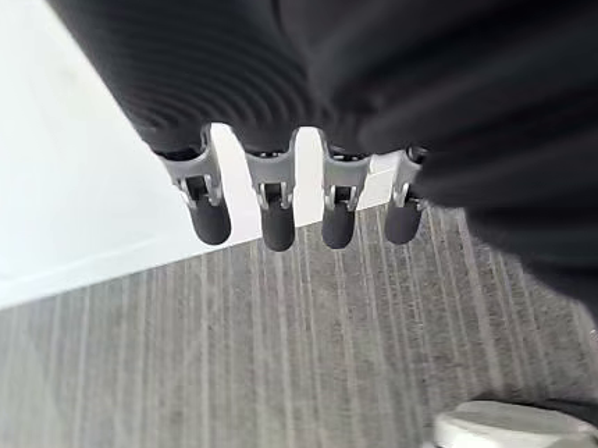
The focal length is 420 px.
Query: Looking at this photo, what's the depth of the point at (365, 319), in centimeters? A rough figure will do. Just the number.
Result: 55
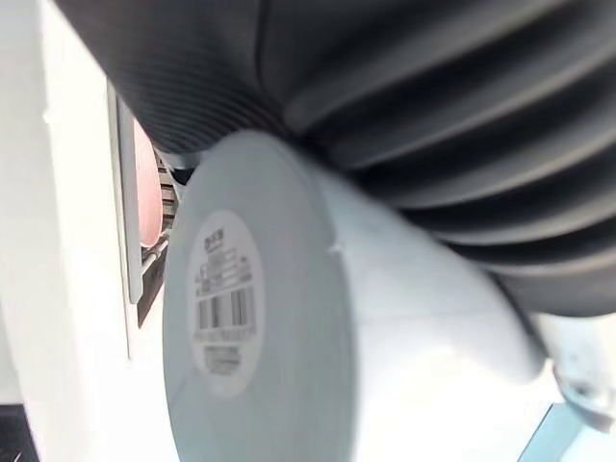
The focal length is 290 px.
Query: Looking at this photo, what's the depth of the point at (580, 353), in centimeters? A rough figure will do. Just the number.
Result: 7
